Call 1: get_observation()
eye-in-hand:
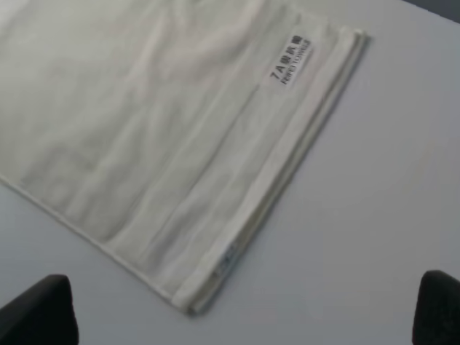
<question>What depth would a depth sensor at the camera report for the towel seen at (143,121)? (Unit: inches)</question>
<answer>18.4 inches.</answer>
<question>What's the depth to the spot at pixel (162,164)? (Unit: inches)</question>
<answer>Around 17.9 inches.</answer>
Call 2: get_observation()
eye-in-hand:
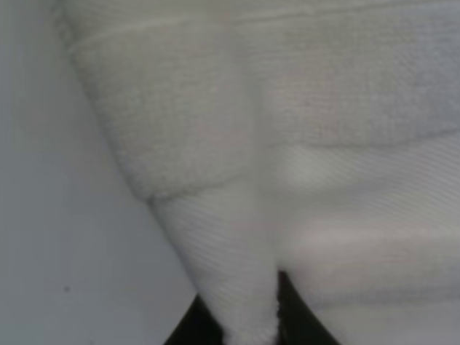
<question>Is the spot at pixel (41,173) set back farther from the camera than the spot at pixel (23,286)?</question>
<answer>nope</answer>
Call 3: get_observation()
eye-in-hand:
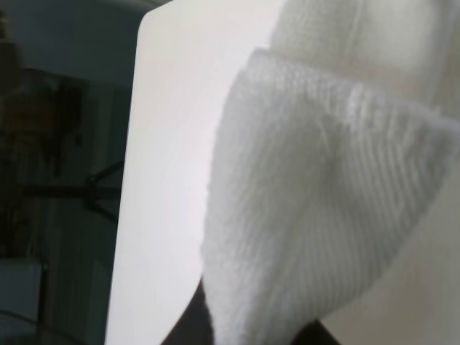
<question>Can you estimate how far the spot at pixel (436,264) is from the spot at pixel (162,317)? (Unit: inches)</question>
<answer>About 13.6 inches apart.</answer>
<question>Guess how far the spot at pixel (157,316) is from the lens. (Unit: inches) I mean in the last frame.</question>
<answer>20.5 inches, roughly.</answer>
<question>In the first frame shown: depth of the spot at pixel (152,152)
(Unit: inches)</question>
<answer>That's 18.0 inches.</answer>
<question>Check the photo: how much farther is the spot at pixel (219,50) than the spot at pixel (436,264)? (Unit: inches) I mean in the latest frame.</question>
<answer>Just about 7.1 inches.</answer>
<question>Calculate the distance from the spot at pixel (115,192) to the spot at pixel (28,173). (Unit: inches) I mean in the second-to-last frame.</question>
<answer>Looks like 1.3 inches.</answer>
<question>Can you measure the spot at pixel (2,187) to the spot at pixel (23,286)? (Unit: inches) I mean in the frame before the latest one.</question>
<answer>I get 1.9 inches.</answer>
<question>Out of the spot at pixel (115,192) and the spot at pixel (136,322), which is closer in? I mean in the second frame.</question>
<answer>The spot at pixel (115,192).</answer>
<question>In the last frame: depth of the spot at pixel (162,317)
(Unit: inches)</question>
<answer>20.2 inches, roughly.</answer>
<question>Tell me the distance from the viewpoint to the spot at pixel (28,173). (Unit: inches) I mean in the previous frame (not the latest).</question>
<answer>Looks like 6.0 inches.</answer>
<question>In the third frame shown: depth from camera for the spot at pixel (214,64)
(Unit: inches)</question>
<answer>Its depth is about 17.2 inches.</answer>
